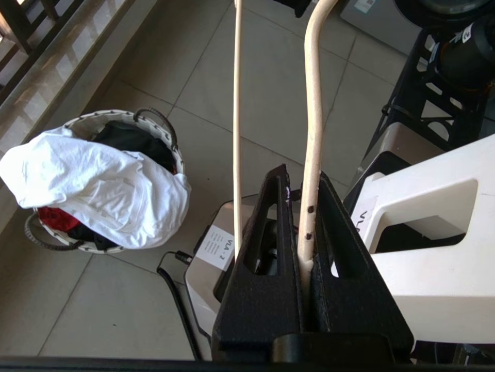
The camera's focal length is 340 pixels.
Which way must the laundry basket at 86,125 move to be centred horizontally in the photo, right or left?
right
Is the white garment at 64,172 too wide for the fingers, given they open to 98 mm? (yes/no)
yes
